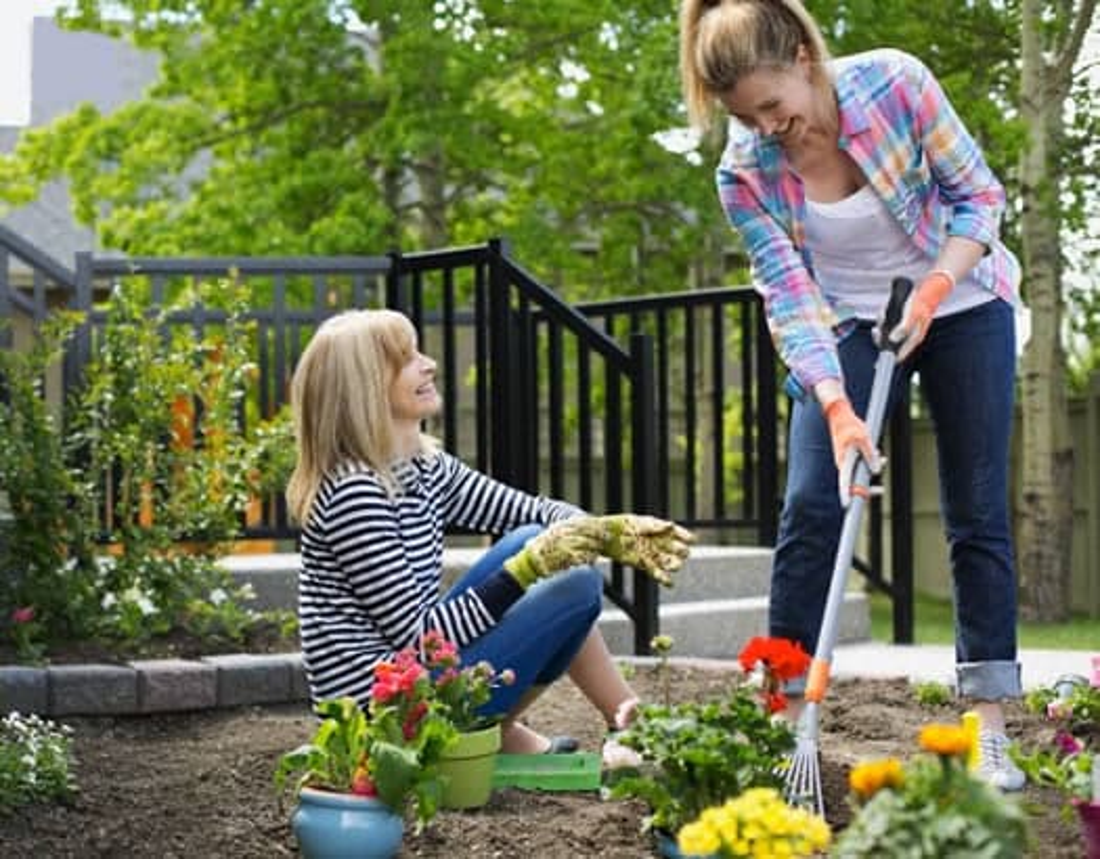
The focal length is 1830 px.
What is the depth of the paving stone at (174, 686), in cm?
470.3
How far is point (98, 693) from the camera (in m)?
4.629
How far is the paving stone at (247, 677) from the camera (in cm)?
479.3
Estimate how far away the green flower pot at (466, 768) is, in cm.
320.5
